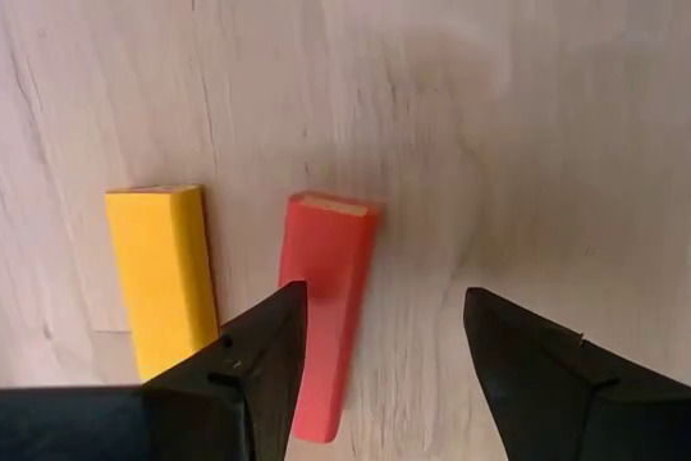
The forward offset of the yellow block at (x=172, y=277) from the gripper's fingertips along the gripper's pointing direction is 1 centimeter.
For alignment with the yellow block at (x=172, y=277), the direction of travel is left.
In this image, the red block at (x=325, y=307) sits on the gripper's left.
